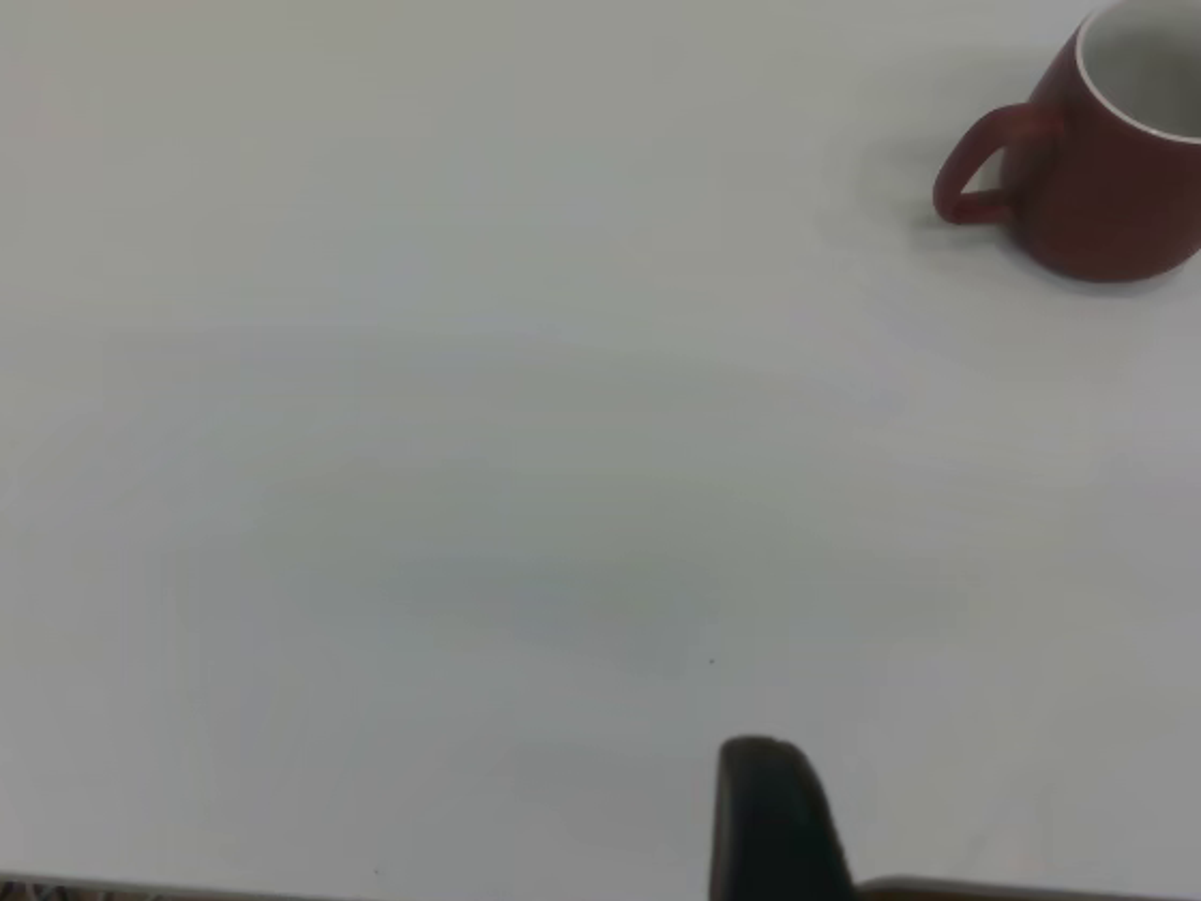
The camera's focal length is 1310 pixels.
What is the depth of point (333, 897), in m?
0.46
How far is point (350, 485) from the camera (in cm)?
52.8
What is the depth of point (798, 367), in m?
0.55
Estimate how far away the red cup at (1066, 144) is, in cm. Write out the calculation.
True size ≈ 9.5 cm
Edges: (1066, 46), (1066, 273)
Apparent size = 273 - 46 = 227 px
Depth = focal length × true size / apparent size = 1310 × 9.5 / 227 = 54.8 cm
